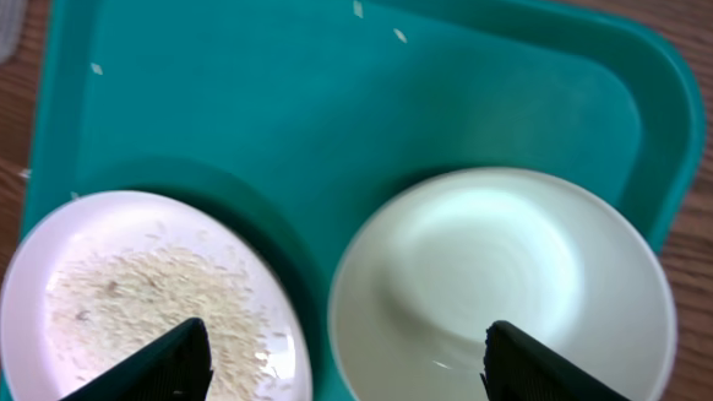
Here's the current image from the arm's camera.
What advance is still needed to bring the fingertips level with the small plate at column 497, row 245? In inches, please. Looking down the gripper's axis, the fingertips are behind the small plate at column 497, row 245 by 3.3 inches.
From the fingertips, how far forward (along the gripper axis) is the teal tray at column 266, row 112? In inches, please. In the gripper's forward direction, the gap from the tips to the teal tray at column 266, row 112 measures 5.1 inches.
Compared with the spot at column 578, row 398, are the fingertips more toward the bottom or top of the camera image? The fingertips are closer to the top edge than the spot at column 578, row 398.
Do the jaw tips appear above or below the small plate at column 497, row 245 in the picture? The jaw tips appear below the small plate at column 497, row 245 in the picture.
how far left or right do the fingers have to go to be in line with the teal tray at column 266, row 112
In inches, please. The lateral move that lines the hand up with the teal tray at column 266, row 112 is 1.6 inches left.
